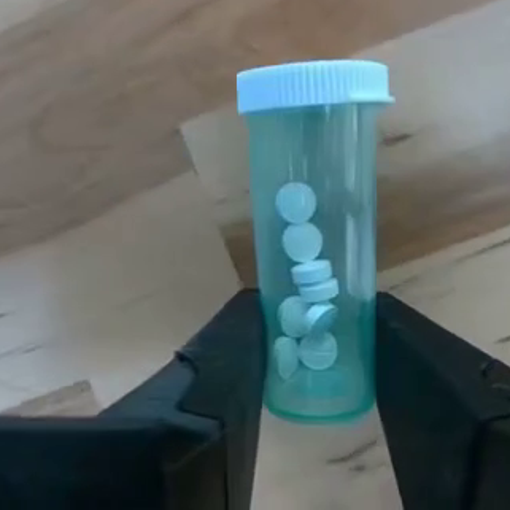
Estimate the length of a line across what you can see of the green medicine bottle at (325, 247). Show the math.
Actual span ≈ 6.4 cm
Edges: (313, 63), (337, 421)
Apparent span = sqrt((337 - 313)^2 + (421 - 63)^2) = 359 px
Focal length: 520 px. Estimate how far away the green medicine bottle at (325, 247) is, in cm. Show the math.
Depth = focal length * actual span / apparent span = 520 * 6.4 / 359 = 9.3 cm
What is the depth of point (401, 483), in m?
0.086
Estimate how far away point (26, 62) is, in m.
0.112
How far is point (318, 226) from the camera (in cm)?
9.2
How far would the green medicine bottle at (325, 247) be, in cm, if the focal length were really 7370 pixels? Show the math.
Depth = focal length * actual span / apparent span = 7370 * 6.4 / 359 = 131.4 cm
